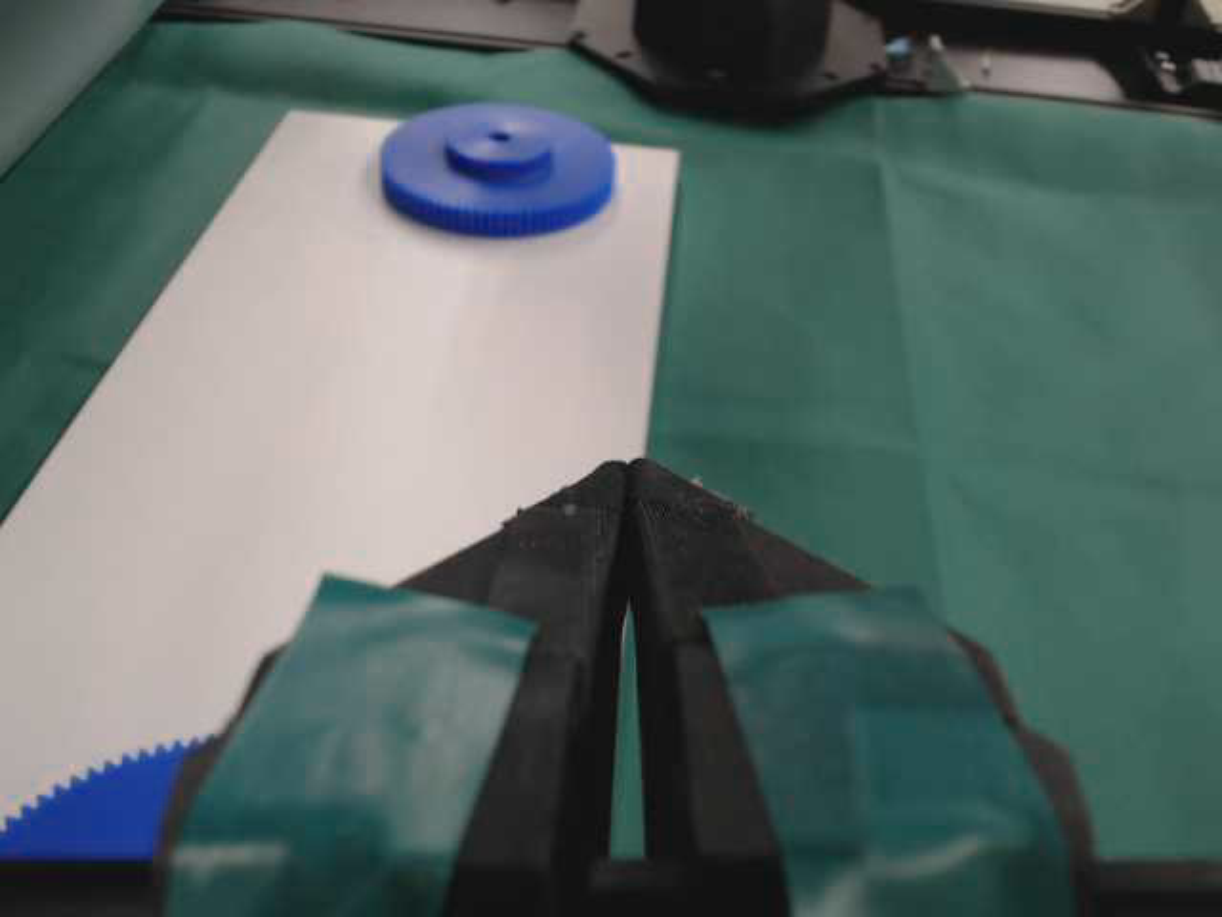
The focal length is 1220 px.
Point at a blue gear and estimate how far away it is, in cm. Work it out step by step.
Pixel: (478, 170)
Endpoints: (382, 170), (613, 170)
Size in the image = 613 - 382 = 231 px
Actual size ~ 11.9 cm
Depth = focal length * actual size / size in the image = 1220 * 11.9 / 231 = 62.8 cm
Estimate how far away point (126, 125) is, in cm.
68.1
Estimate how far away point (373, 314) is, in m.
0.54
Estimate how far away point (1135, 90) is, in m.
0.84
